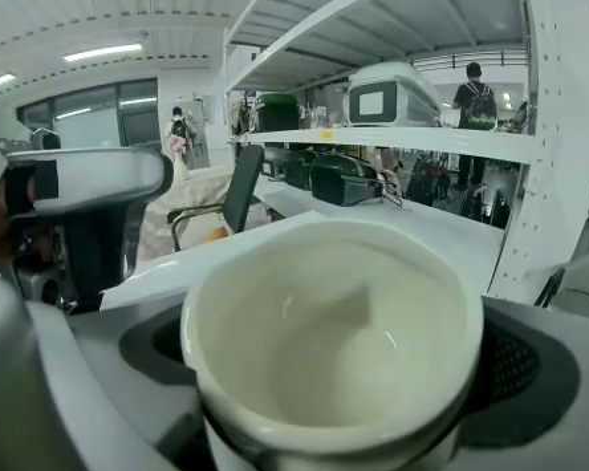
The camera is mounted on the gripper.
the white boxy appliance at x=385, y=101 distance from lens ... 51 centimetres.
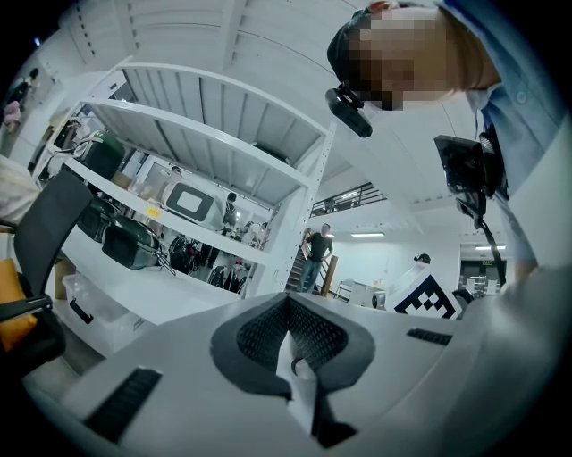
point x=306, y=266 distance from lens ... 305 centimetres.
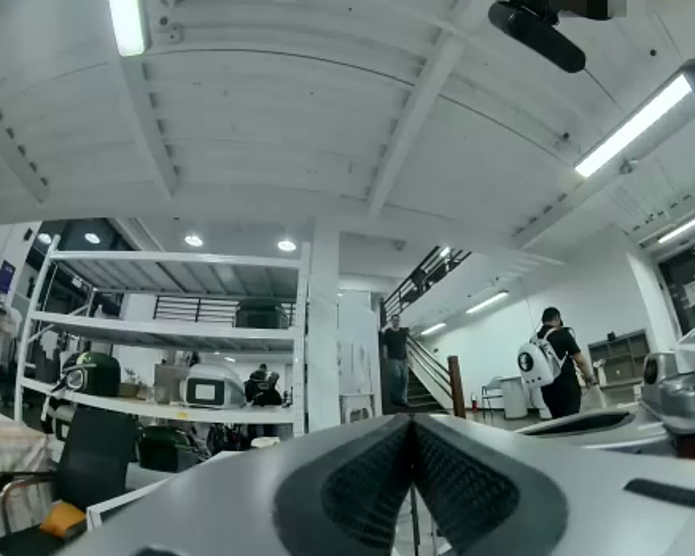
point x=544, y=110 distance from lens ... 121 centimetres.
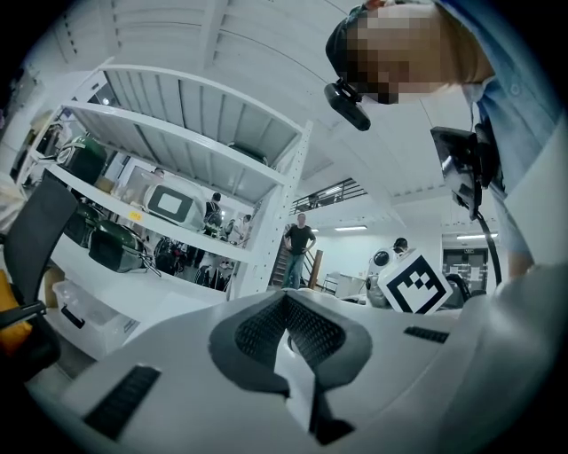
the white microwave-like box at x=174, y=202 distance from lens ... 56 centimetres.
